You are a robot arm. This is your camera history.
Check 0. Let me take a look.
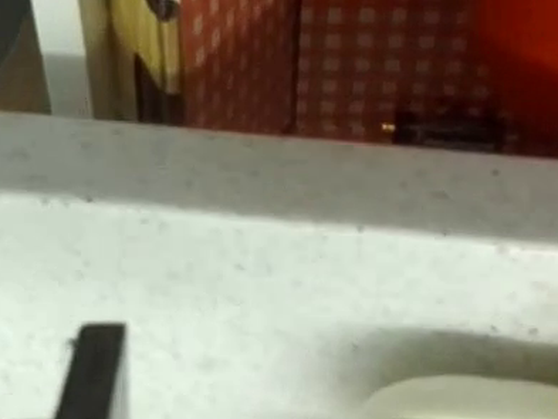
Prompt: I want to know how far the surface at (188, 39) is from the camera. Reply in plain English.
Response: I'd estimate 27.2 centimeters.

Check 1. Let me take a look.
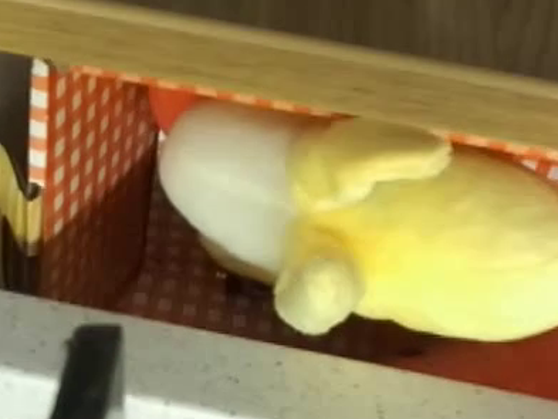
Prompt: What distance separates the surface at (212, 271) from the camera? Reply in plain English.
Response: Maybe 44.1 centimeters.

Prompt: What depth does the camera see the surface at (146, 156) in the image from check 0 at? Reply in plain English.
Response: 23.9 centimeters from the camera.

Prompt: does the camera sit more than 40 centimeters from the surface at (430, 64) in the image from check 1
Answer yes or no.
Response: no

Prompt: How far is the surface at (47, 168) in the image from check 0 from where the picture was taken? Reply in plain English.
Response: It's roughly 23.6 centimeters from the lens.

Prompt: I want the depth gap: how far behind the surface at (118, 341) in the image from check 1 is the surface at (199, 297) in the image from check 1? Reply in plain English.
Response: That's about 28.8 centimeters.

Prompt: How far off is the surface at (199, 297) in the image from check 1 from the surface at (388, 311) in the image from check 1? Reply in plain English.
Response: It comes to 14.3 centimeters.

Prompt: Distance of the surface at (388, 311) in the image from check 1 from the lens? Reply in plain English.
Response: Close to 30.7 centimeters.

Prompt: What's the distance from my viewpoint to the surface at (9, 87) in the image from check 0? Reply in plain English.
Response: The surface at (9, 87) in the image from check 0 sits about 31.9 centimeters away.

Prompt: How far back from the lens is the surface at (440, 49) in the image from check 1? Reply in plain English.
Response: 24.8 centimeters, roughly.

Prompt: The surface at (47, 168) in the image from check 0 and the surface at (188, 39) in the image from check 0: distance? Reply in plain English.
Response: I'd say 5.8 centimeters.

